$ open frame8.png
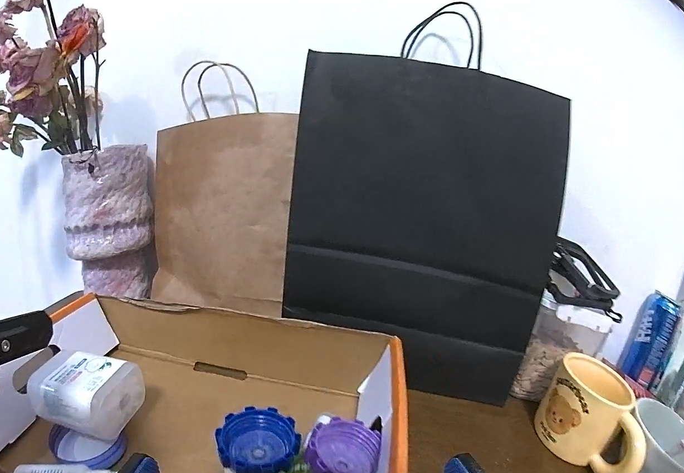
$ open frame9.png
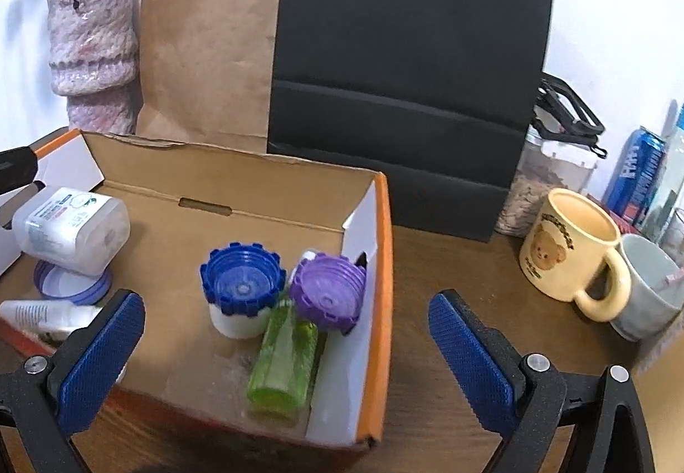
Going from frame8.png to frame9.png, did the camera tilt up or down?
down
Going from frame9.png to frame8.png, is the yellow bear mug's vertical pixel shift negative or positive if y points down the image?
positive
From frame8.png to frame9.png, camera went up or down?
down
